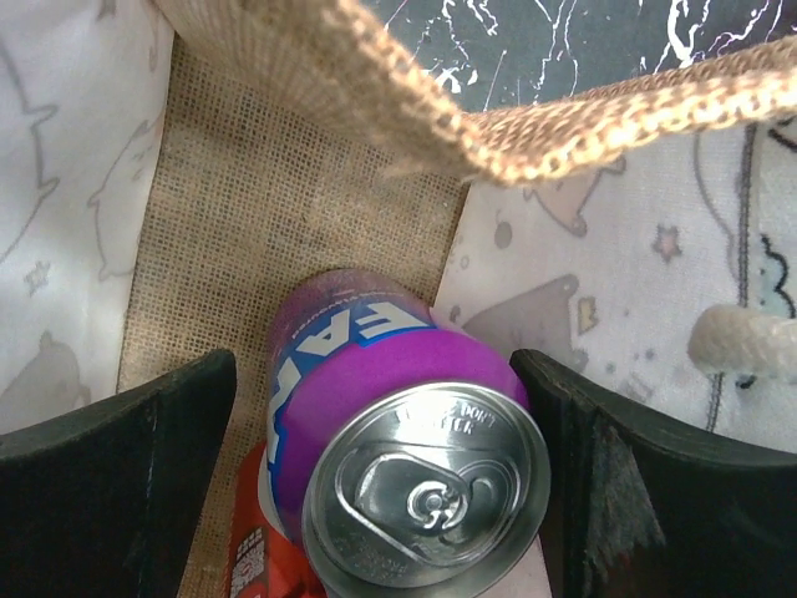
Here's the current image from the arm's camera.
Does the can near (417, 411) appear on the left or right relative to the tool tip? Right
